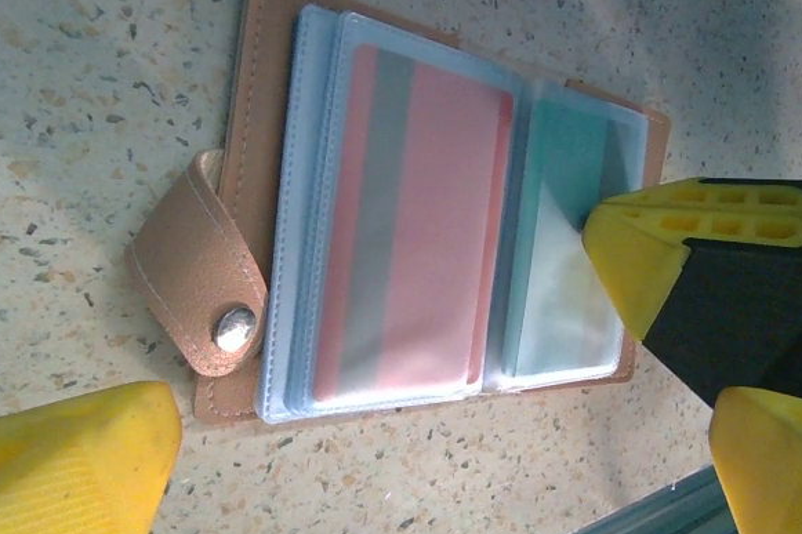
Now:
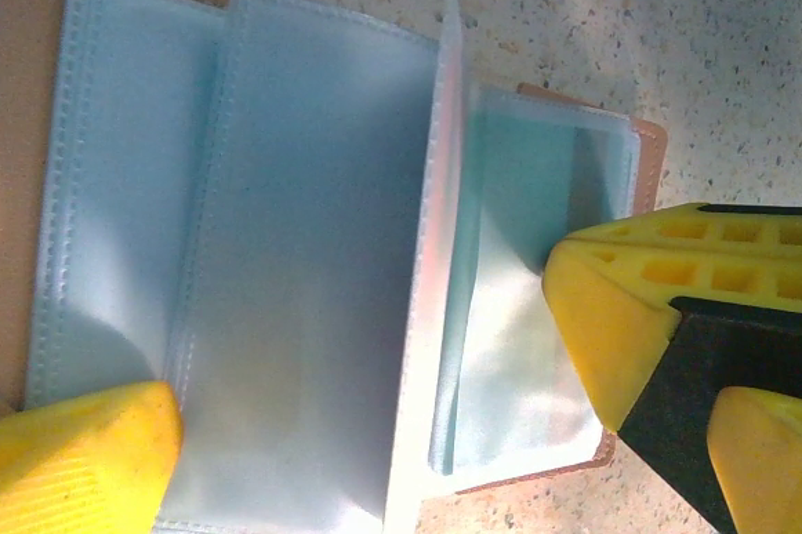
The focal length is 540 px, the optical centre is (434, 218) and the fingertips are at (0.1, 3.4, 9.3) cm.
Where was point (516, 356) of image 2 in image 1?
[560, 292]
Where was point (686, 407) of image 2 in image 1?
[693, 316]
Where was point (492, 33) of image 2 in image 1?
[544, 44]
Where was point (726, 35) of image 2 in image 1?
[712, 47]
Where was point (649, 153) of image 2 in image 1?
[656, 138]
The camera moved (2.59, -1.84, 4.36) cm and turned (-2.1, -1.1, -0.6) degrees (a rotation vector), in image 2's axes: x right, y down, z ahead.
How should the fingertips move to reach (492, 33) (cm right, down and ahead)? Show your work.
Match in image 1: (544, 44)
Lens distortion: small
Corrected for the turn = (544, 44) rotated by (2.1, 1.1, 0.6) degrees = (558, 22)
Shift in x = 558 - 492 = 66 px
Pixels from centre = 558 - 434 = 124 px
Depth = (focal length * move right - pixels from centre * move ahead) / shift = (540 * 2.59 - 124 * 4.36) / 66 = (1398.6 - 540.64) / 66 = 857.96 / 66 = 13.0 cm
Right of the camera = (x - centre x) * depth / focal length = (492 - 434) * 13.0 / 540 = 1.4 cm
Down from the camera = (y - centre y) * depth / focal length = (33 - 218) * 13.0 / 540 = -4.5 cm
Offset = (right, down, depth) - fingertips = (1.4, -4.5, 13.0) - (0.1, 3.4, 9.3) = (1.3, -7.9, 3.7) cm
Between the fingers? no
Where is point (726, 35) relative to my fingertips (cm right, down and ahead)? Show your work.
Match in image 1: (712, 47)
Lens distortion: small
Corrected for the turn = (712, 47) rotated by (2.1, 1.1, 0.6) degrees = (731, 26)
Shift in y = 26 - 35 = -9 px, too small to triangulate
Depth by eye ≈ 18.0 cm
Right of the camera ≈ 9.9 cm
Down from the camera ≈ -6.2 cm
Offset = (right, down, depth) - fingertips = (9.9, -6.2, 18.0) - (0.1, 3.4, 9.3) = (9.8, -9.6, 8.7) cm
Between the fingers? no
